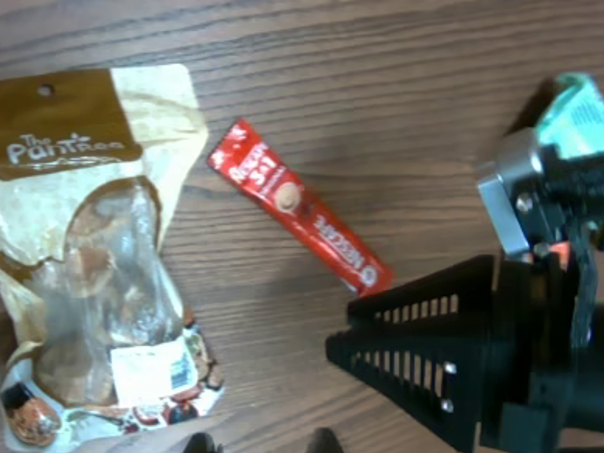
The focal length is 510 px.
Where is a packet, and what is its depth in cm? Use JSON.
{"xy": [39, 162], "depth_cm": 23.4}
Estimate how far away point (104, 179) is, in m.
0.248
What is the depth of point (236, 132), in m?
0.304
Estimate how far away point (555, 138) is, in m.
0.360
